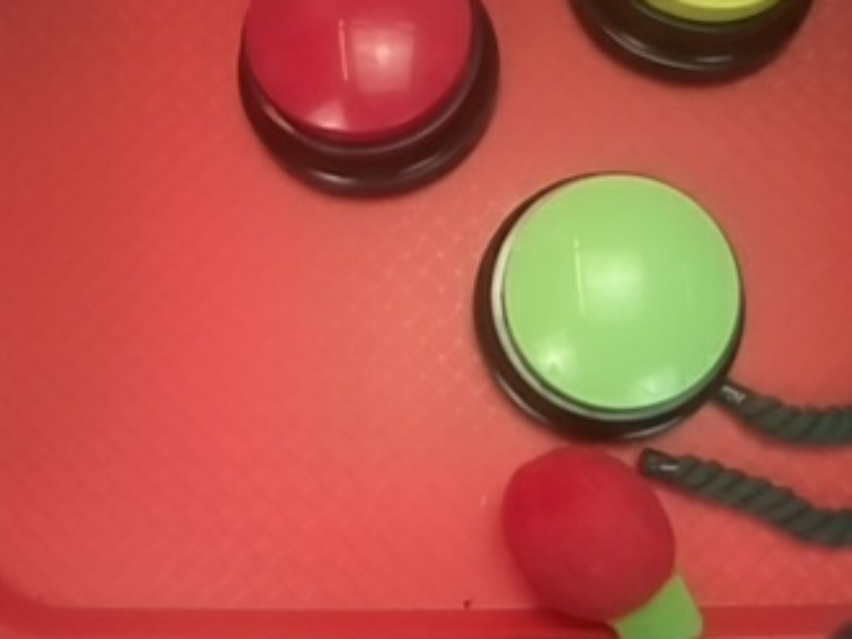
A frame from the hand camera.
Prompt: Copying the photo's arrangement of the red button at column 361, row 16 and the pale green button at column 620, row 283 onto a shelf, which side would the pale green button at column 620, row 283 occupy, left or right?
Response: right

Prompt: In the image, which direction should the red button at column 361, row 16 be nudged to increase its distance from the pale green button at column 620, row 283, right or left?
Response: left

